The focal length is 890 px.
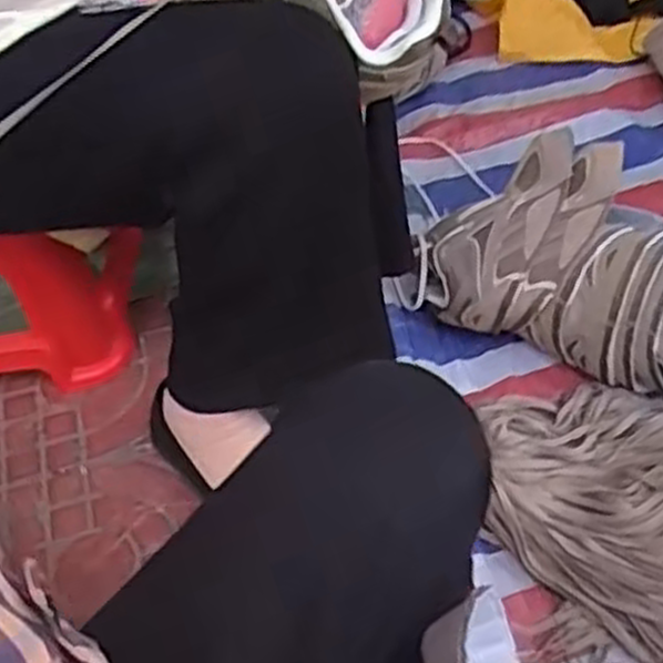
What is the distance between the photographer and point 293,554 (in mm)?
383

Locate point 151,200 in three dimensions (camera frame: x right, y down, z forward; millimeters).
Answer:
(-144, -106, 737)

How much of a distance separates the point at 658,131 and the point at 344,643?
1.141 m

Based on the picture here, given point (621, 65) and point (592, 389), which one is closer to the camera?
point (592, 389)

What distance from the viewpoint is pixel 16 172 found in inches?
26.73

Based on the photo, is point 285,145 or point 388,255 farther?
point 388,255

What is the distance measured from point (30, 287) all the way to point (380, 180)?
1.293ft

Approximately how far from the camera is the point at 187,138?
2.298 ft

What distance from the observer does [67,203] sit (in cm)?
74.1

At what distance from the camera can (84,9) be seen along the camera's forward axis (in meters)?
0.722

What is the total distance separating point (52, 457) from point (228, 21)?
1.770ft

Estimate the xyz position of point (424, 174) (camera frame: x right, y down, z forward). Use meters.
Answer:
(0.141, -0.237, 1.329)

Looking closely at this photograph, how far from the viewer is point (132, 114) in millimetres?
691

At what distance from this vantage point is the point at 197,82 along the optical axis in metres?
0.708

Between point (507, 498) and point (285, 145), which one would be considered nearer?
point (285, 145)

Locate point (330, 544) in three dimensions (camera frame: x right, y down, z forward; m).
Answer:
(0.000, 0.093, 0.386)

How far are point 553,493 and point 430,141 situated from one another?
67.0 cm

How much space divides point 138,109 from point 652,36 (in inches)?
42.27

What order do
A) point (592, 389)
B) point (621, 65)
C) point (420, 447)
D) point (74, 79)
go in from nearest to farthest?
point (420, 447)
point (74, 79)
point (592, 389)
point (621, 65)

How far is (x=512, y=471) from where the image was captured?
871 mm

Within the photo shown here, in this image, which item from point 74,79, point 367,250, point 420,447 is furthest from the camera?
point 367,250

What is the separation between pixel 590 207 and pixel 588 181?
0.033 metres

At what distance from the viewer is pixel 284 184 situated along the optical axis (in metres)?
0.752
